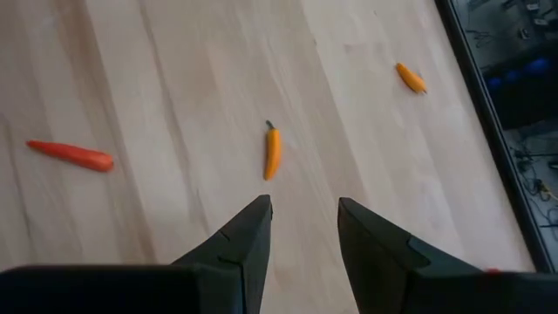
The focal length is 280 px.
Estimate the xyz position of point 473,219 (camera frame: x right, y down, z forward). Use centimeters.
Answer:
(29.0, 9.1, 42.2)

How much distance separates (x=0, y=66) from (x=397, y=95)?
421 millimetres

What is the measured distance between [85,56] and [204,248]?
0.816ft

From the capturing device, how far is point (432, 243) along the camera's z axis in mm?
372

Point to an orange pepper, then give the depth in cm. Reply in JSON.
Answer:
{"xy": [272, 151], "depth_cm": 28.9}

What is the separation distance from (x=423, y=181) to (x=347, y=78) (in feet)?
0.579

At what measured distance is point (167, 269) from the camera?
3.6 centimetres

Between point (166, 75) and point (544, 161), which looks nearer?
point (166, 75)

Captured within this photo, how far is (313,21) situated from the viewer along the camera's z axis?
1.182ft

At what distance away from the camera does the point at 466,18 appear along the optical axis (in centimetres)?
225.6

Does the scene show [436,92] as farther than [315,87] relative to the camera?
Yes

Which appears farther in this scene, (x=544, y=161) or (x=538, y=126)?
(x=544, y=161)

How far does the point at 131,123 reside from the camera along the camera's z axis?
241 mm

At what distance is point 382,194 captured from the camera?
35.0cm

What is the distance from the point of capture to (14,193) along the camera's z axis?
0.198 metres

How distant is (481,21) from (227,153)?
2946 millimetres

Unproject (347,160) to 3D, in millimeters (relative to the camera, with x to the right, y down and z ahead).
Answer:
(79, 3, 337)

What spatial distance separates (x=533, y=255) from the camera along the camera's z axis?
1.522 ft
